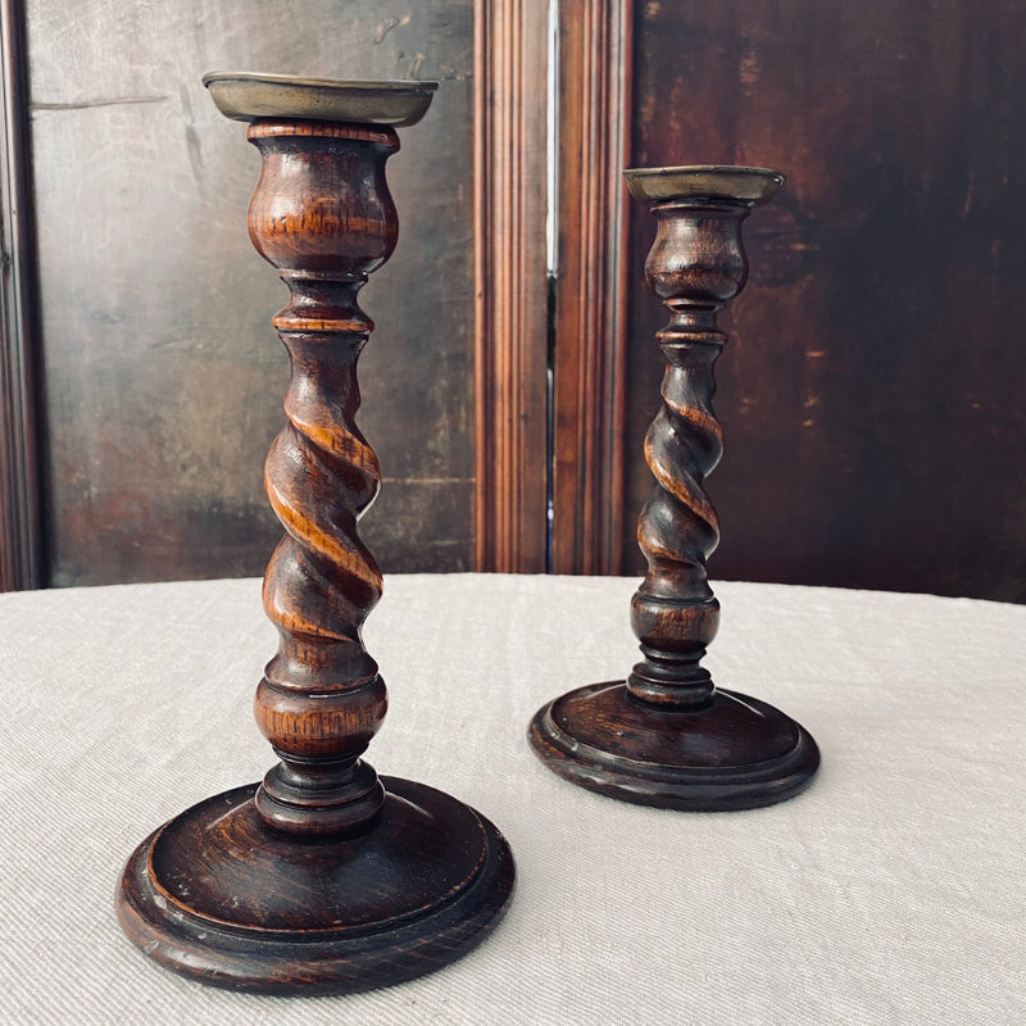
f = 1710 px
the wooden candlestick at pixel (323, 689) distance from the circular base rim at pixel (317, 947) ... 86 mm.
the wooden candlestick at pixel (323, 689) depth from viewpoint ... 580 mm.
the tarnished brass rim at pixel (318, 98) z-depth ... 538 mm.
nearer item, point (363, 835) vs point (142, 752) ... Point (363, 835).
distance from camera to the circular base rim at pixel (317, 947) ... 547 mm.
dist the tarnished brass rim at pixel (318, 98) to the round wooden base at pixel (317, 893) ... 257 mm.
